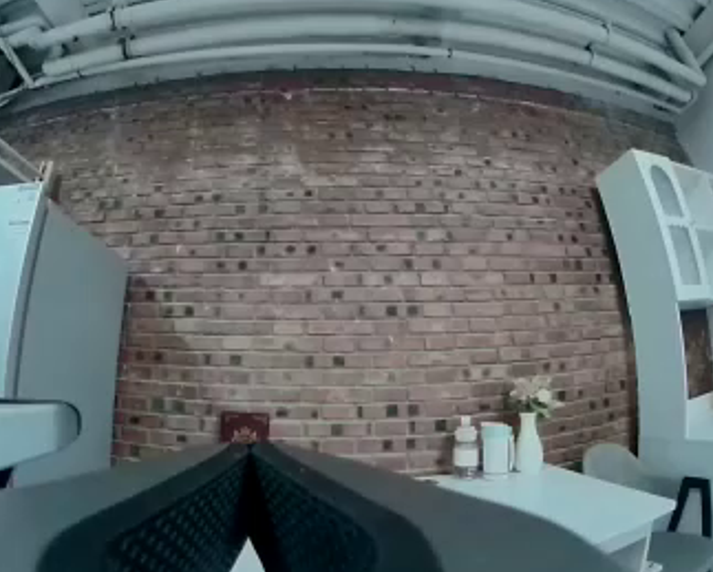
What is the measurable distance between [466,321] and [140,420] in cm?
124.0

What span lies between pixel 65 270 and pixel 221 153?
84.4cm

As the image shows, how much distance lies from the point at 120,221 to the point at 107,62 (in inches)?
31.90

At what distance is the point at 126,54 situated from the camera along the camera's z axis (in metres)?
1.066

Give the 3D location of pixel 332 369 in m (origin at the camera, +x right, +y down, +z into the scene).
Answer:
(-0.076, 0.288, 1.140)

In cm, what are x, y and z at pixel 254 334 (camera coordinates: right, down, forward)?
(-34.7, 17.3, 112.1)

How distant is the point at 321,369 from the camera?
44.60 inches

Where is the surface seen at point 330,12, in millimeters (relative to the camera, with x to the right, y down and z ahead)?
(-43, -1190, 1227)

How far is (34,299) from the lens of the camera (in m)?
0.527

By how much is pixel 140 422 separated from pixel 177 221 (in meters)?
0.789

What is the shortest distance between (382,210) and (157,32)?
1.281 m

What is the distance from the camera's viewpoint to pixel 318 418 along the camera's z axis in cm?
109.2

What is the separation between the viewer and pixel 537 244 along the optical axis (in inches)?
55.35

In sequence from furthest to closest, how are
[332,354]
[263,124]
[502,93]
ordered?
[502,93] → [263,124] → [332,354]

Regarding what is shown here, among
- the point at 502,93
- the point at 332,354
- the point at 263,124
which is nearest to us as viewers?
the point at 332,354

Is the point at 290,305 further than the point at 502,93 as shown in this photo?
No

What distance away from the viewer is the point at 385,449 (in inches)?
43.63

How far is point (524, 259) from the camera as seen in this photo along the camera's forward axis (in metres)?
1.375

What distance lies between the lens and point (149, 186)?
1179mm

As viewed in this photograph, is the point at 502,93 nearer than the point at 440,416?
No

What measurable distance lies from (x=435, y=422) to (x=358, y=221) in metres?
0.778

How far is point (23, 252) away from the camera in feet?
1.596
